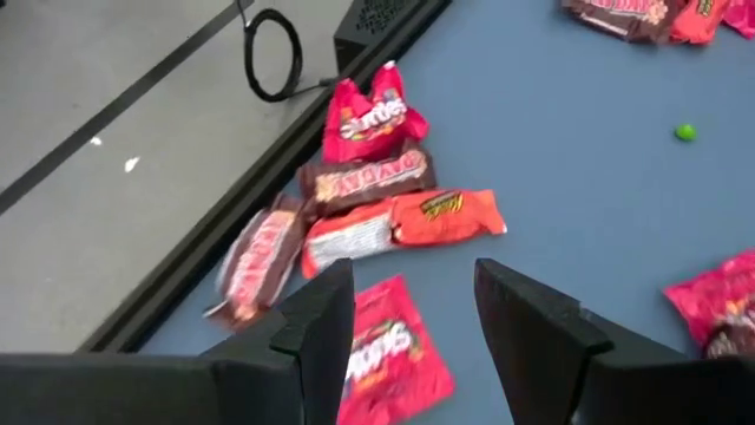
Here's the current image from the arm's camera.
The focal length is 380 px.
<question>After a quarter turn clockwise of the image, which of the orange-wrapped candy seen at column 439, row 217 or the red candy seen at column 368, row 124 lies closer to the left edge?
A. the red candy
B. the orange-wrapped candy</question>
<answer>B. the orange-wrapped candy</answer>
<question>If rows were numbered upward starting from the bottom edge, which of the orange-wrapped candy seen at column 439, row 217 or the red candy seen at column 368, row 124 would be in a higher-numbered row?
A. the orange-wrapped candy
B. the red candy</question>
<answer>B. the red candy</answer>
